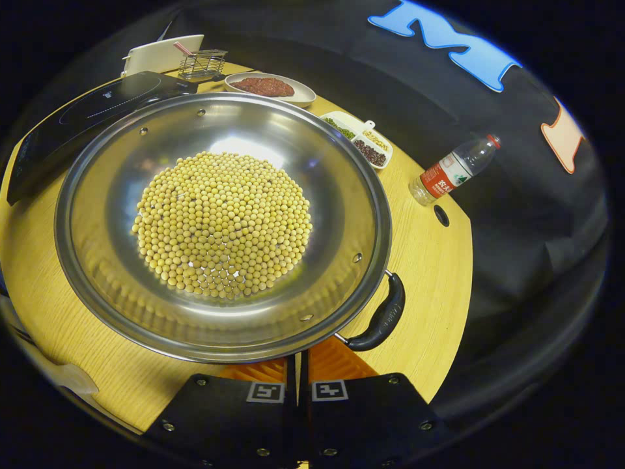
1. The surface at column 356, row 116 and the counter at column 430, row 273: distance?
Just about 45.5 centimeters.
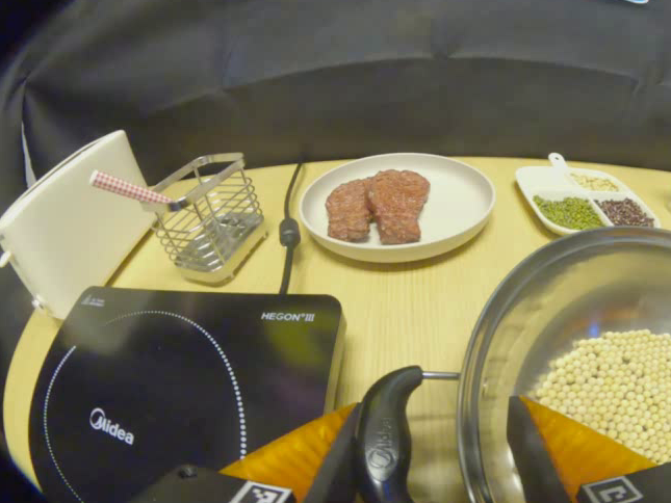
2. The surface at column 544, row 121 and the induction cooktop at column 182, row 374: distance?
Just about 52.9 centimeters.
